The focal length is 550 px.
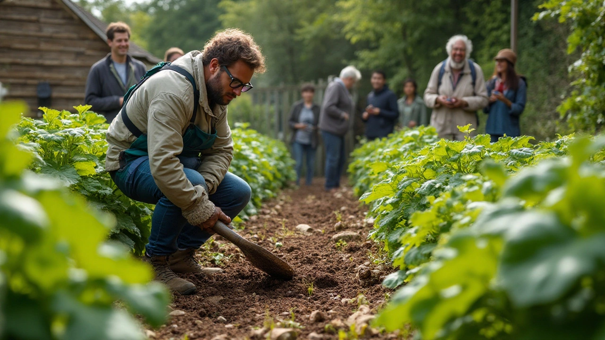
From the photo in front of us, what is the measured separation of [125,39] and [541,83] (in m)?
9.53

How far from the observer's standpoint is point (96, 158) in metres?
3.67

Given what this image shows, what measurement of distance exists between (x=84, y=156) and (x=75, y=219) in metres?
2.47

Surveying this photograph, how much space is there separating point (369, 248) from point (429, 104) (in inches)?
123

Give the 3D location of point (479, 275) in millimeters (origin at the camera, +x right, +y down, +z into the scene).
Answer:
(490, 291, 1528)

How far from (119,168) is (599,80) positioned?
575 centimetres

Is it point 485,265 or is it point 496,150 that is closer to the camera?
point 485,265

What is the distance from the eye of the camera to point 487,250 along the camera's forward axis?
59.2 inches

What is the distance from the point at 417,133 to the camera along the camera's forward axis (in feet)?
19.2

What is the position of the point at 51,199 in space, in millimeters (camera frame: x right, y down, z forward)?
(-615, 74, 1352)

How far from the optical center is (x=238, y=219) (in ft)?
17.9

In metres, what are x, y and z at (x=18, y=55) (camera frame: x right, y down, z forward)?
(-5.67, -2.28, 11.02)

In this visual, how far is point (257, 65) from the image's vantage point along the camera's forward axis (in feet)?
11.6

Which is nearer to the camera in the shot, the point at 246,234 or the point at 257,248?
the point at 257,248

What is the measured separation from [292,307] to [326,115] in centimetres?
660

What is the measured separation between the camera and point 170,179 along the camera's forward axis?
320cm

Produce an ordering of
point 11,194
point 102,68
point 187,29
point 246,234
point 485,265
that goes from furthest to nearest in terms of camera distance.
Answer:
point 187,29 > point 102,68 > point 246,234 > point 485,265 > point 11,194

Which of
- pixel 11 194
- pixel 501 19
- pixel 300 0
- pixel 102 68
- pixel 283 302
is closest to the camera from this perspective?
pixel 11 194

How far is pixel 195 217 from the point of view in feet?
10.9

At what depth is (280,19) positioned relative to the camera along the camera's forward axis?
24.1 m

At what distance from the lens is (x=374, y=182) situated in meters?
5.72

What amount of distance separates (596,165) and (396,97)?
24.2 ft

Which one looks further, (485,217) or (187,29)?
(187,29)
